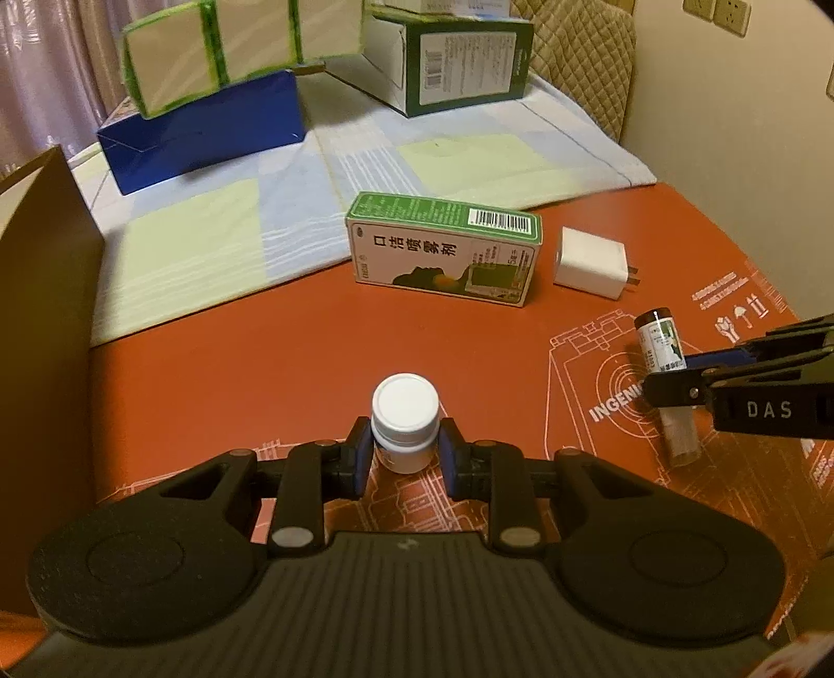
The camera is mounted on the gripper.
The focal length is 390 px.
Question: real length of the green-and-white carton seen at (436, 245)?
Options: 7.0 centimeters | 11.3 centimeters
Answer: 11.3 centimeters

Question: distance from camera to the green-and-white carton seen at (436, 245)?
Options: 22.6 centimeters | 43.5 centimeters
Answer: 22.6 centimeters

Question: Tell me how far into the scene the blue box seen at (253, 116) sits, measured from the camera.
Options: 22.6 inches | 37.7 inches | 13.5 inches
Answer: 13.5 inches

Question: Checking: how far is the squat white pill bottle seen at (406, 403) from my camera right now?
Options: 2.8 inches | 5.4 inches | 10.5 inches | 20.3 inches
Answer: 5.4 inches

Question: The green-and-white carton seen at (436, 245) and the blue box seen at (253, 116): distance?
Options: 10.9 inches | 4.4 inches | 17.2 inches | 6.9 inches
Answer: 10.9 inches

